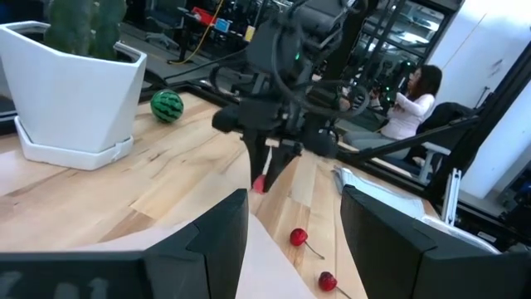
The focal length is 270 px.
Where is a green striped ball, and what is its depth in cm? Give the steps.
Position in the image: (167, 102)
Opposite edges: (166, 90), (166, 122)
Apparent span = 122 - 90 = 32 px
Real span ~ 6.3 cm
Distance from the camera = focal length * real span / apparent span = 270 * 6.3 / 32 = 53.2 cm
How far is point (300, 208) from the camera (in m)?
0.446
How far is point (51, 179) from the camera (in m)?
0.298
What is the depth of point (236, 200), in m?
0.092
